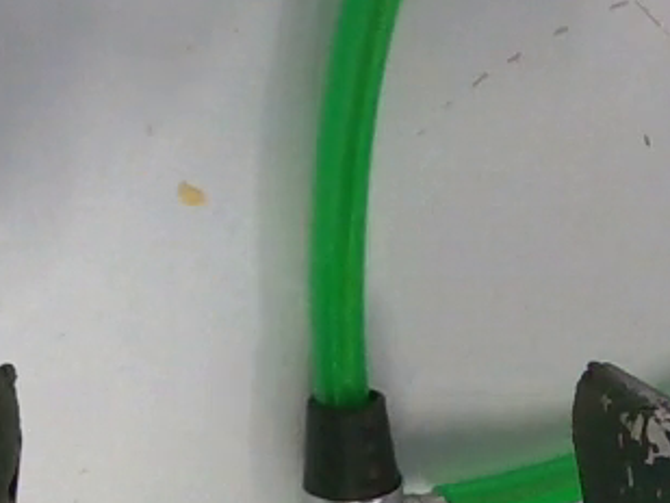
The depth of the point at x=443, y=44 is 0.214 metres.
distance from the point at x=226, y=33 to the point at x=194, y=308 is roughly 0.057 metres
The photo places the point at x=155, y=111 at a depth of 0.186 metres.
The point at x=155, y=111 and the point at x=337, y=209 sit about 0.042 metres from each other.
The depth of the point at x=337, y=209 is 0.194 metres.
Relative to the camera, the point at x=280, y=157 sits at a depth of 0.199 metres.
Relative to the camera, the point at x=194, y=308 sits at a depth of 0.194 metres.
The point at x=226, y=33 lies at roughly 0.191 metres from the camera.
